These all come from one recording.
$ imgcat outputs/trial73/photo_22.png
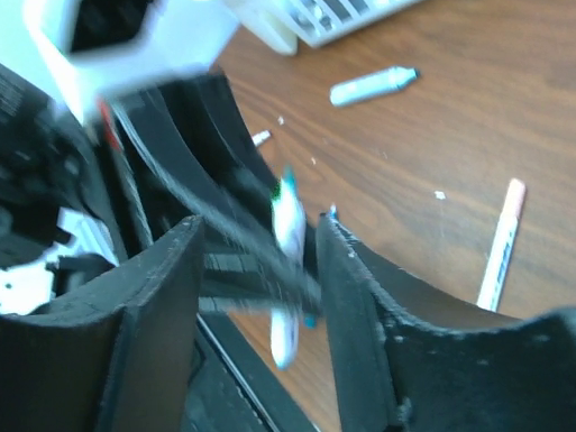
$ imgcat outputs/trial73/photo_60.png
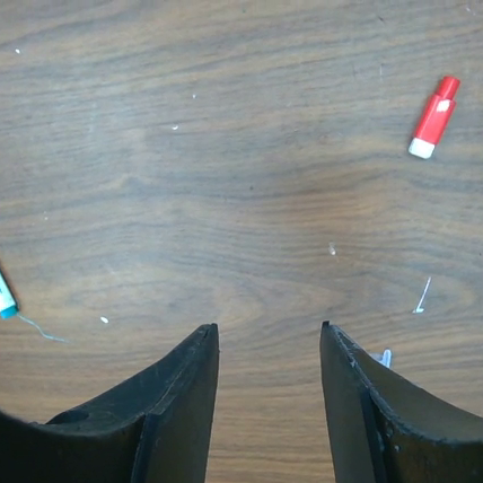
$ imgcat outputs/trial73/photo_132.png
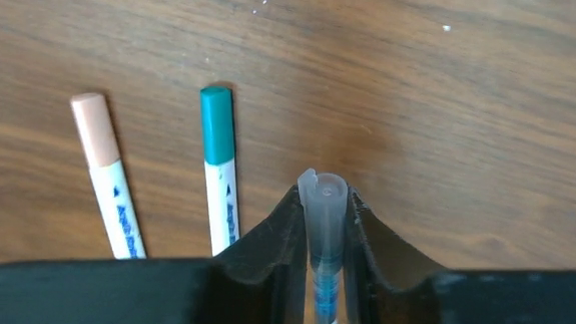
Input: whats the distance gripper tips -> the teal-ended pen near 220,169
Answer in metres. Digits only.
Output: 0.046
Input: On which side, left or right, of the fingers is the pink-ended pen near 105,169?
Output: left
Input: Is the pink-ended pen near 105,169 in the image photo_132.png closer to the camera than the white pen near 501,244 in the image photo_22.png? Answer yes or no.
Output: yes
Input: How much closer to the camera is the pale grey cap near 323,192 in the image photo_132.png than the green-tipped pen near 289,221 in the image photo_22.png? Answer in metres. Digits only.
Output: 0.046
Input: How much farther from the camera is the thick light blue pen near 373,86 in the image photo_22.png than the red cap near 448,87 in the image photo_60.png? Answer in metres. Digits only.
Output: 0.249
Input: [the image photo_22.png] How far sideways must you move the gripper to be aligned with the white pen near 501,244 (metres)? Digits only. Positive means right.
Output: +0.185
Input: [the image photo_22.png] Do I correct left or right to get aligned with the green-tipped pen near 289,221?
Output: right
